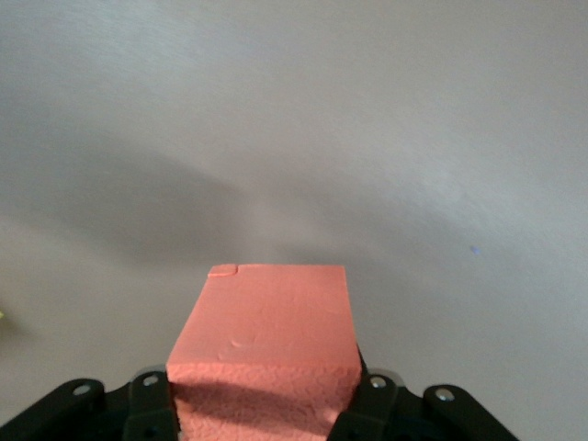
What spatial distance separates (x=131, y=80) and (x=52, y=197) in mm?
96

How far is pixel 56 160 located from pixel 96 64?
6.7 cm

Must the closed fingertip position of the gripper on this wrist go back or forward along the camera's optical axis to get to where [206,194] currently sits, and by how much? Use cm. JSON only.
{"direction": "forward", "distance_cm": 8.3}

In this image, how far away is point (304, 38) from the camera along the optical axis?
8.80 inches

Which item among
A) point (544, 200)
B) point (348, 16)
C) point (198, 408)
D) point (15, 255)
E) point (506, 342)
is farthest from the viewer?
point (506, 342)

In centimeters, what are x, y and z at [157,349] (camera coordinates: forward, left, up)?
(27.9, 11.0, -9.9)

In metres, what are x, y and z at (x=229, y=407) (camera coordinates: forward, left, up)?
(0.110, 0.021, -0.057)

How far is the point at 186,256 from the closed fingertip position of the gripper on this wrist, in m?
0.124

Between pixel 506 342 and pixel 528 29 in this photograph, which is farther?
pixel 506 342

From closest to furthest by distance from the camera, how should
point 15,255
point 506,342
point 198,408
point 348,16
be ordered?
point 198,408, point 348,16, point 15,255, point 506,342

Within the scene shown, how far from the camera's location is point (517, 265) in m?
0.285

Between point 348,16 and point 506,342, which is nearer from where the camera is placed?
point 348,16

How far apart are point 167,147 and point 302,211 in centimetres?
10.1

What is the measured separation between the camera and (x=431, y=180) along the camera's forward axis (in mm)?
258

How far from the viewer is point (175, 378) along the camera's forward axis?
10.8 centimetres

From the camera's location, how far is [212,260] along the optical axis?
0.261m

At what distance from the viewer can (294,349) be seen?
11.0 cm

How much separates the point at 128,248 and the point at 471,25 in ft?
0.910

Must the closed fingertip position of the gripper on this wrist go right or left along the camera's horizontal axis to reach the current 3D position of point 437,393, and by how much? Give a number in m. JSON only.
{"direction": "right", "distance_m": 0.054}

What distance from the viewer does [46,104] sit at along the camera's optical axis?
0.222 metres

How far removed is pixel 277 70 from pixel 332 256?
136mm

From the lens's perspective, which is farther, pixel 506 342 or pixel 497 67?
pixel 506 342

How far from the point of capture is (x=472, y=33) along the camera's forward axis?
9.10 inches

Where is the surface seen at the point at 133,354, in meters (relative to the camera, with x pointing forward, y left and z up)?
(0.279, 0.129, -0.102)

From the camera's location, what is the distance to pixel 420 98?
24.0 cm

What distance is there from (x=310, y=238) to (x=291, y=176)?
0.048 metres

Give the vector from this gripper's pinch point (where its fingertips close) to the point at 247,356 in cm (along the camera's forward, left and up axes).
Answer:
(-5.7, 0.5, 2.2)
